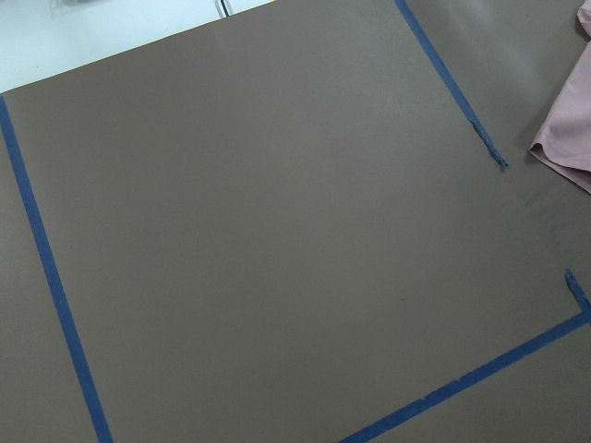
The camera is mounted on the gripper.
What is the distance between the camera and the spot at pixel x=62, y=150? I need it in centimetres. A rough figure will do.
Roughly 39 cm.
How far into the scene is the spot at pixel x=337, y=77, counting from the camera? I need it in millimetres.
Roughly 420 mm.
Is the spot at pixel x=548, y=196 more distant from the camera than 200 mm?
Yes.
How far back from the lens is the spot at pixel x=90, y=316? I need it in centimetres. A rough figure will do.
Roughly 35 cm.
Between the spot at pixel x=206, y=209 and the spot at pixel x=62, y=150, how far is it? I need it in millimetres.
Roughly 142 mm.
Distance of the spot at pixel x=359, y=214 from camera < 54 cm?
Yes.
